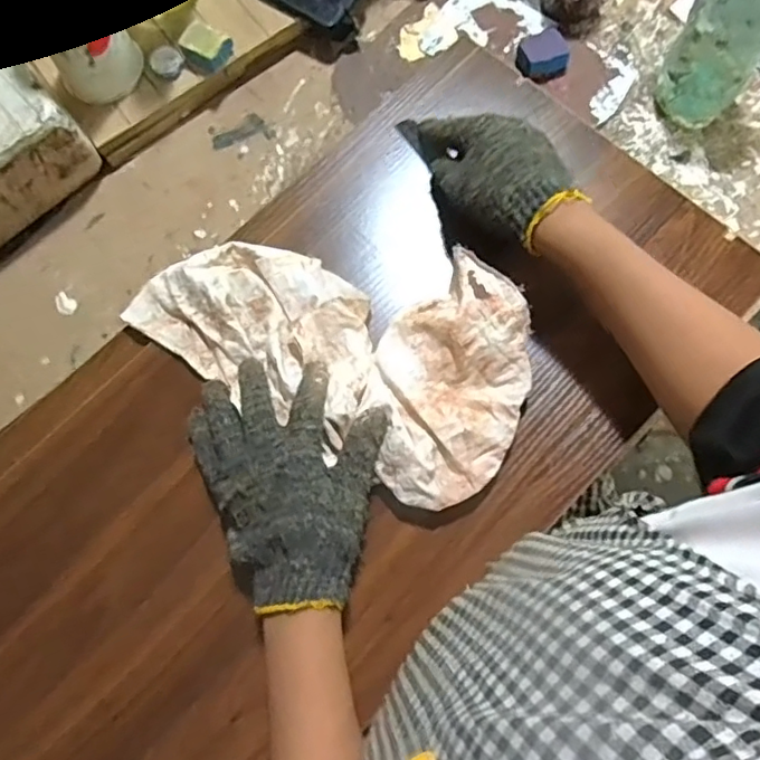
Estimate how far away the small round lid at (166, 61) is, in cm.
67.1
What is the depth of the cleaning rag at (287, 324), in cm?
48.1
